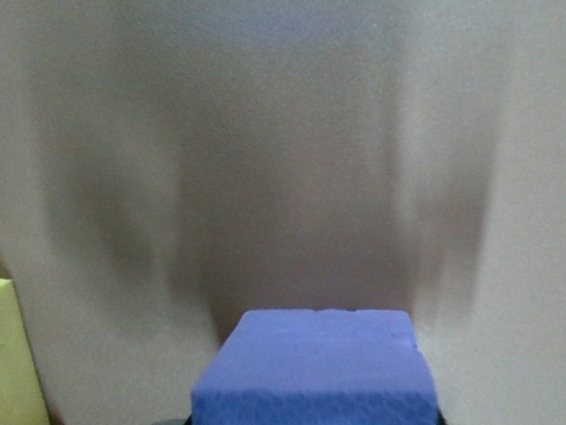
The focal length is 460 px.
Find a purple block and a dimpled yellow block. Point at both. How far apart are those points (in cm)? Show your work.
Purple block: pixel (315, 406), depth ≈ 11.1 cm
Dimpled yellow block: pixel (8, 420), depth ≈ 15.3 cm
Difference in the image plane ≈ 10.8 cm
Depth difference = 15.3 − 11.1 = 4.2 cm
Distance = √(difference in the image plane² + depth difference²) = √(10.8² + 4.2²) = 11.6 cm
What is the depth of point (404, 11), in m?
0.14
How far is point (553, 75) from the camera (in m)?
0.14
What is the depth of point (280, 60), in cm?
13.9
